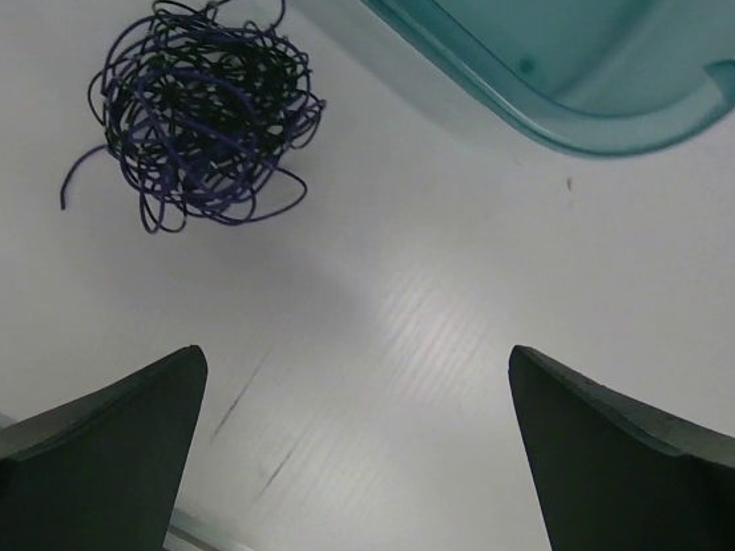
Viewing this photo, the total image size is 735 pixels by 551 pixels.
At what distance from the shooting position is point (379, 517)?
29.5cm

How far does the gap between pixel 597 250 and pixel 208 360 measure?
227 mm

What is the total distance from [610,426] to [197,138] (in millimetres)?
216

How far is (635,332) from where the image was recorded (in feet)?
1.002

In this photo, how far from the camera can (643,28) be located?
0.284 m

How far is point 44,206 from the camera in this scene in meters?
0.254

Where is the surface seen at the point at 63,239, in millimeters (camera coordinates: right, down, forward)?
(-156, -18, 257)

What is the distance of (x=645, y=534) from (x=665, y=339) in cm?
26.8

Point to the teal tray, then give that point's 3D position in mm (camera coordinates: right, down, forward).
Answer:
(572,90), at (110, -100, 286)

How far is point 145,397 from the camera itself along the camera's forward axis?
0.107 m

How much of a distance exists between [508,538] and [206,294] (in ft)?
0.761

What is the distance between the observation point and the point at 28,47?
24.8 cm

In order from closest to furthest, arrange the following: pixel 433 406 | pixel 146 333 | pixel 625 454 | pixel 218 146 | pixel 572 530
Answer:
pixel 625 454, pixel 572 530, pixel 218 146, pixel 146 333, pixel 433 406

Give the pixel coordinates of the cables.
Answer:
[198, 113]

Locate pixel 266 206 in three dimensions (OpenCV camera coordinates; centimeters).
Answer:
(-5.4, -3.6, 26.9)

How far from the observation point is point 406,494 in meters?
0.296

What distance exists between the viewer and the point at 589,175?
293 mm

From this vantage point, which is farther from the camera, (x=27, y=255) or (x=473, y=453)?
(x=473, y=453)

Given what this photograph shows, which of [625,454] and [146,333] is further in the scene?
[146,333]
